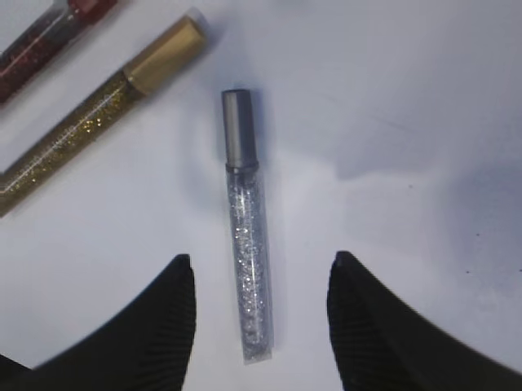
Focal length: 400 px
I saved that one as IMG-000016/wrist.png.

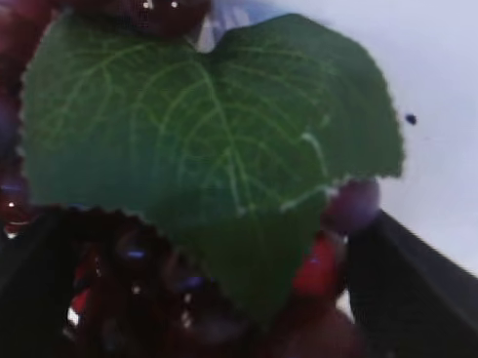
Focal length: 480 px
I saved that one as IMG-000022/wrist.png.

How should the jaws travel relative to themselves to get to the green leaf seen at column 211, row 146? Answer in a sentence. It needs 0.0 cm to the right, 3.7 cm up and 3.0 cm back.
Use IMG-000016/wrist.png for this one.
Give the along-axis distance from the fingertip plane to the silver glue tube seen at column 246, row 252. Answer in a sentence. That'd be 4.4 cm.
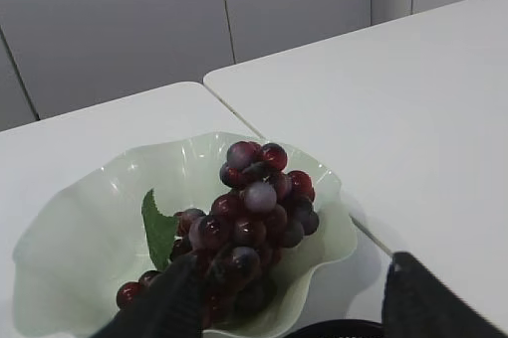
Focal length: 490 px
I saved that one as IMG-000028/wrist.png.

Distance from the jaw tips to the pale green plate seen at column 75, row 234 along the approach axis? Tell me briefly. 21.0 cm from the fingertips.
